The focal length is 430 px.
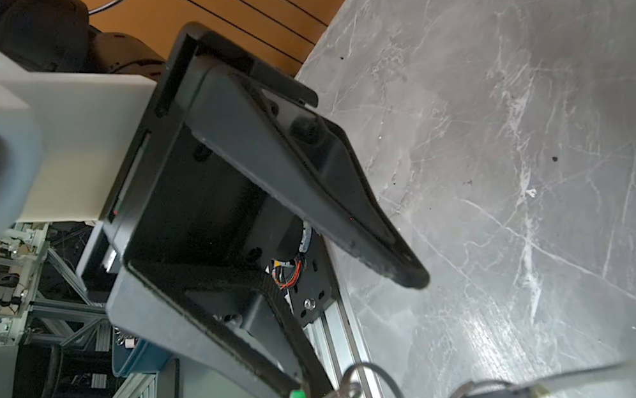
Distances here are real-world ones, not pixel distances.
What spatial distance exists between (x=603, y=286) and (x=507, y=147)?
0.12 m

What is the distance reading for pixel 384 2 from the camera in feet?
1.71

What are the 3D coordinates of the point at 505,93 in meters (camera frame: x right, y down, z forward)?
(0.154, -0.082, 0.357)

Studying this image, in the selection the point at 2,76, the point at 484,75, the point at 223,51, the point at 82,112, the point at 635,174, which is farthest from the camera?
the point at 484,75

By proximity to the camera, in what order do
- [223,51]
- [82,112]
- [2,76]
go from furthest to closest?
[223,51] → [82,112] → [2,76]

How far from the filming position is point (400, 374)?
14.66 inches

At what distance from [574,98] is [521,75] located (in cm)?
4.9

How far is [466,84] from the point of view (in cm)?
39.1

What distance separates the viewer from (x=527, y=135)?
1.093 feet

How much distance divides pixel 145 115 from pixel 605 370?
27.5 cm

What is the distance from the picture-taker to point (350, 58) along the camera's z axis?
1.798 ft

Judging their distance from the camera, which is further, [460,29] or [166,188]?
[460,29]

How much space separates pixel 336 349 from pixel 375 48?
0.32 metres

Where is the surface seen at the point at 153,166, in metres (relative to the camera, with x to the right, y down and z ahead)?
(-0.053, -0.010, 0.136)

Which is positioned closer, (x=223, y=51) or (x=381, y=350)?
(x=223, y=51)

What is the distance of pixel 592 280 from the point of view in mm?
276

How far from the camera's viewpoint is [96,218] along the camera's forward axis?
0.504 ft

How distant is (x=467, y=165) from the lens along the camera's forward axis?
1.208 feet

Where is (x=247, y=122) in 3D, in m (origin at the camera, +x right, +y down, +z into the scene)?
(-0.021, -0.021, 0.123)

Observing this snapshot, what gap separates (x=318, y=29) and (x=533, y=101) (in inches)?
16.97

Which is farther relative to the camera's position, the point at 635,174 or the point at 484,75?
the point at 484,75

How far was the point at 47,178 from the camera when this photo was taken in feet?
0.41

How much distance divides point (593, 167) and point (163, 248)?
0.909 ft
